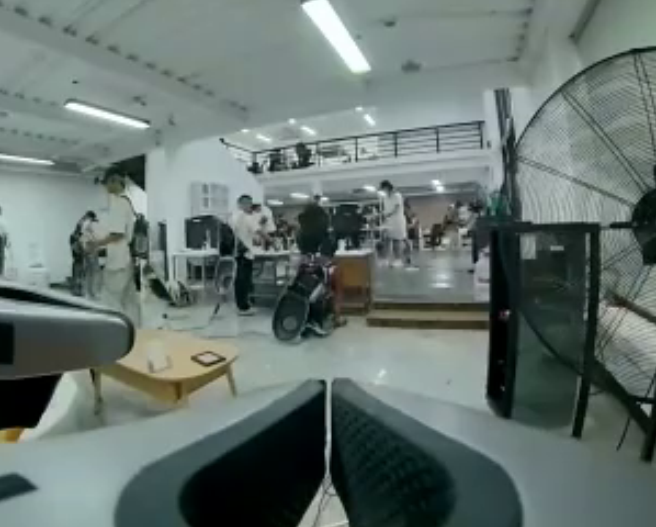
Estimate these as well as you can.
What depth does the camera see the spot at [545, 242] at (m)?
1.269 meters
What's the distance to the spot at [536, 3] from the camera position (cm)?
191.3 centimeters
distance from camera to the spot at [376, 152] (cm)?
467.5 centimeters
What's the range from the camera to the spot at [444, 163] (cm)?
453.3 centimeters
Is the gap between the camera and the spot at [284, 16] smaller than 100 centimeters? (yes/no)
no
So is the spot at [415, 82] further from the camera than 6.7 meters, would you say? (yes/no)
no
